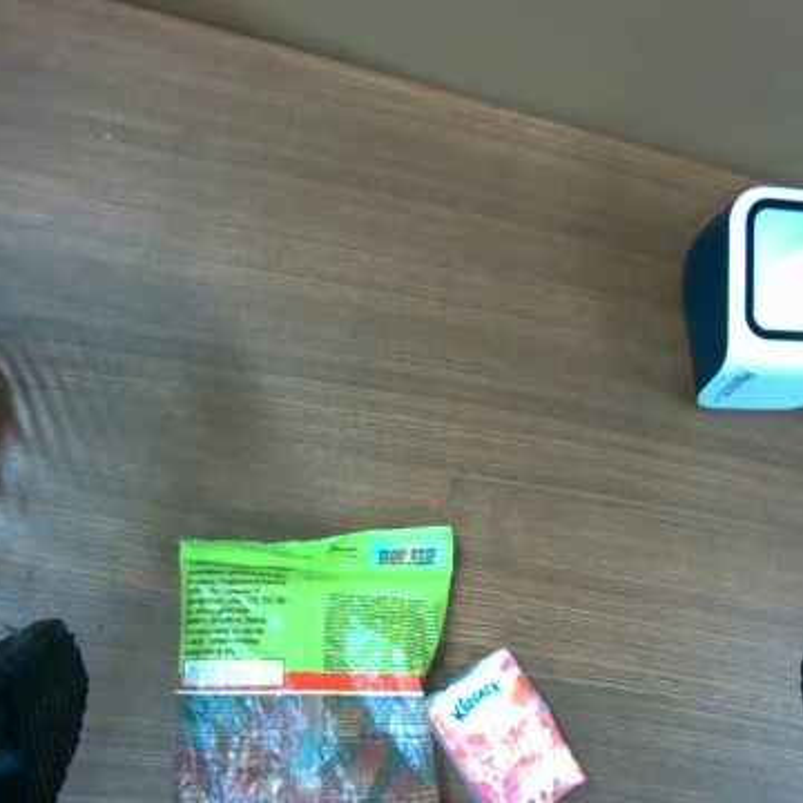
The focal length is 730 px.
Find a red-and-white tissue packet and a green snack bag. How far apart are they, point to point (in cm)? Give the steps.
Red-and-white tissue packet: at (494, 723), depth ≈ 35.5 cm
Green snack bag: at (315, 614), depth ≈ 36.3 cm
Difference in the image plane ≈ 10.3 cm
Depth difference = 36.3 - 35.5 = 0.8 cm
Total distance = √(difference in the image plane² + depth difference²) = √(10.3² + 0.8²) = 10.3 cm
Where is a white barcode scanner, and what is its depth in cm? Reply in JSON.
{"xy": [770, 264], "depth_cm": 42.8}
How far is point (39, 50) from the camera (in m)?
0.476
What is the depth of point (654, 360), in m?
0.482
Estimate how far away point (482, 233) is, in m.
0.491
